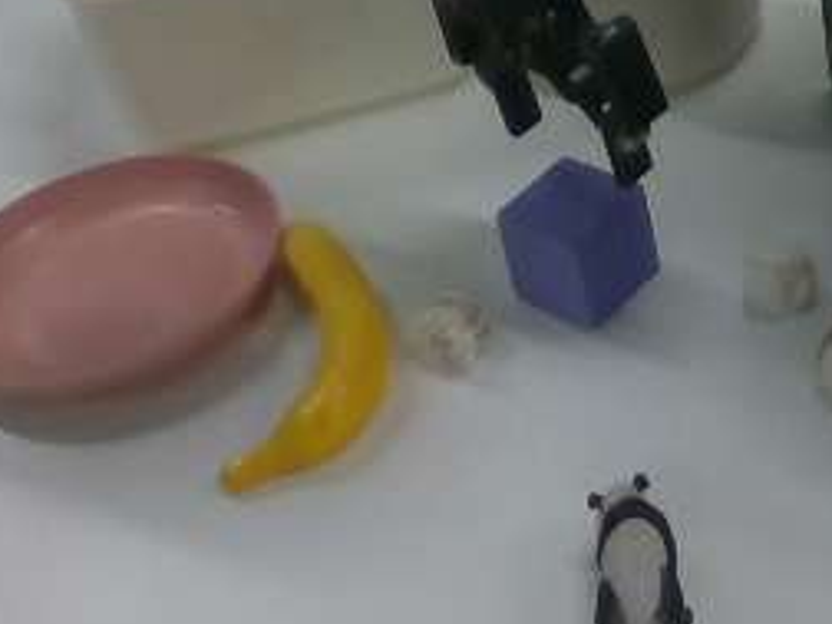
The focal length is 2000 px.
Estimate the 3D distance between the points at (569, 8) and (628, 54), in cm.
3.9
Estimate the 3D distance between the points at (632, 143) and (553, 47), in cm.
6.6
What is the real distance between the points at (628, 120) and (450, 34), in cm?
13.9
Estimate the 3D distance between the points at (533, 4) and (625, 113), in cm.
7.2
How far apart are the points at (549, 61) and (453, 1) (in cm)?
5.8
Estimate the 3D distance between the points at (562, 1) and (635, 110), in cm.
6.7
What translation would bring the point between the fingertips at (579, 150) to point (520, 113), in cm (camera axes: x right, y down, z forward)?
-3.5, -1.9, 2.1
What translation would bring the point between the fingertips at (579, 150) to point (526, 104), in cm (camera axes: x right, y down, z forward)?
-3.1, -2.4, 2.3
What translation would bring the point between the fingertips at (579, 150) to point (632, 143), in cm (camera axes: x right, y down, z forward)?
3.1, -0.7, -5.5
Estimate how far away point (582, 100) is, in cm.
102.6
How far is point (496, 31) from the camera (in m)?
1.043
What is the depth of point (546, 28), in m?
1.017
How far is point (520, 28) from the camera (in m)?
1.036
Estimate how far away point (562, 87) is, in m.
1.028
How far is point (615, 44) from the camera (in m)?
0.997
